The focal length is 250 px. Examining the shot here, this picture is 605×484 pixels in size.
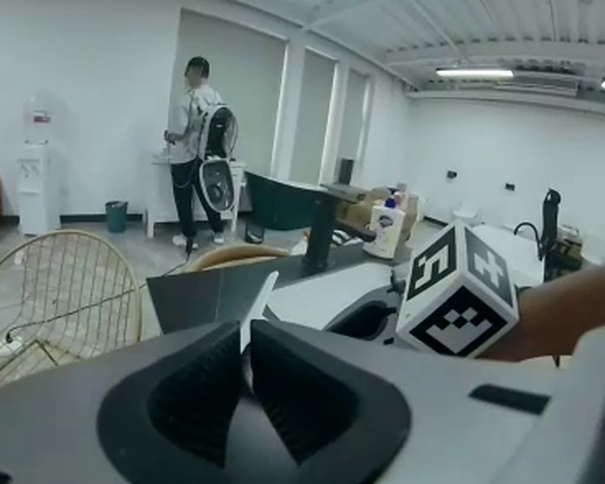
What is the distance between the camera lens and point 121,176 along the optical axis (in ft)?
6.674

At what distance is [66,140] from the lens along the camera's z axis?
153.3 centimetres

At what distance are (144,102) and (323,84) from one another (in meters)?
2.585

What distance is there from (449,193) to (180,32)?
5071mm

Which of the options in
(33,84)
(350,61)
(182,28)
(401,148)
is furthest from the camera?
(401,148)

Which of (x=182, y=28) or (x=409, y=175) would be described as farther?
(x=409, y=175)

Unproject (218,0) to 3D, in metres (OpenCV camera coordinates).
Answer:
(-0.786, -2.668, 1.840)

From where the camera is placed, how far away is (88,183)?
1.834 meters

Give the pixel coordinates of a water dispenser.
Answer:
(35,190)

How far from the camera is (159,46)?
1714 millimetres

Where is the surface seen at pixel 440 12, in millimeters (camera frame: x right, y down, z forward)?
(1736, -2395, 1993)

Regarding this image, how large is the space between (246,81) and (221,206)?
1745mm

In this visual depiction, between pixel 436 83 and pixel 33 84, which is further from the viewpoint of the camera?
pixel 436 83

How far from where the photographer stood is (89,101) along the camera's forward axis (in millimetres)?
1529

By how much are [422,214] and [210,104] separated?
14.910 feet

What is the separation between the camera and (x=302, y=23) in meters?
2.380

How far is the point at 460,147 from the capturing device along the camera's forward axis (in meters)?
4.219

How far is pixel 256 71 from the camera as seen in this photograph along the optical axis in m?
2.572
